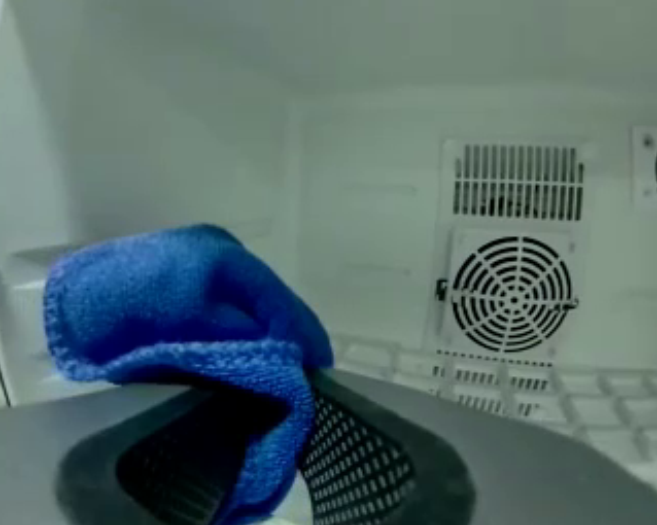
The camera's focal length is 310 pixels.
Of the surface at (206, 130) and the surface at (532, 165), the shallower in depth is the surface at (206, 130).
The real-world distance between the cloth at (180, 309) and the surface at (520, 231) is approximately 20.7 centimeters.
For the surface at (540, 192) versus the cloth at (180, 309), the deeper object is the surface at (540, 192).
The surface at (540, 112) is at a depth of 17.7 centimeters.
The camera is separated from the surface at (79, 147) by 8.9 centimeters.
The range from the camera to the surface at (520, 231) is 19.7 centimeters.
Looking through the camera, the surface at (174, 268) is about 8.7 centimeters away.
